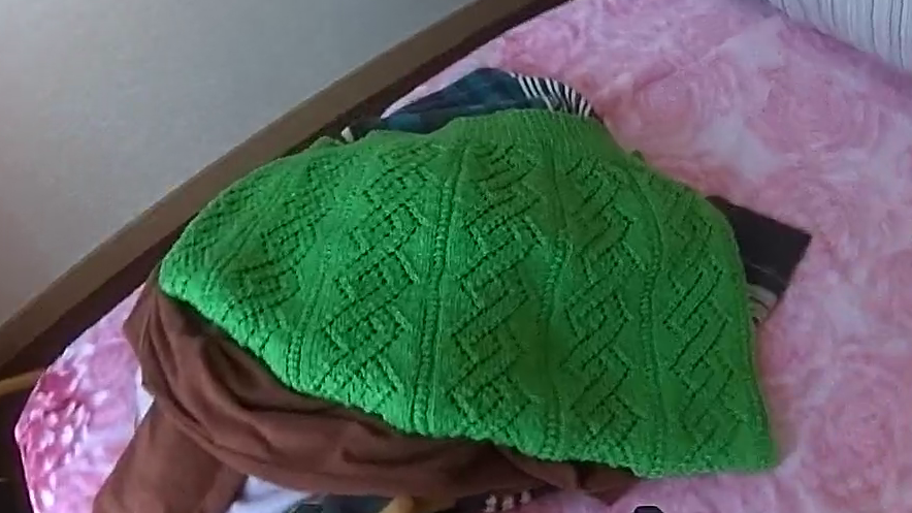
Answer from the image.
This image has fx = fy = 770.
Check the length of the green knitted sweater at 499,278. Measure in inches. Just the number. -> 15.8
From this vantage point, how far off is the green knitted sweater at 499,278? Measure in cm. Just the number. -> 47.2
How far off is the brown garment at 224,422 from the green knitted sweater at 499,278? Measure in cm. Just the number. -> 19.5
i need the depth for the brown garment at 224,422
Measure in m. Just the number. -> 0.462
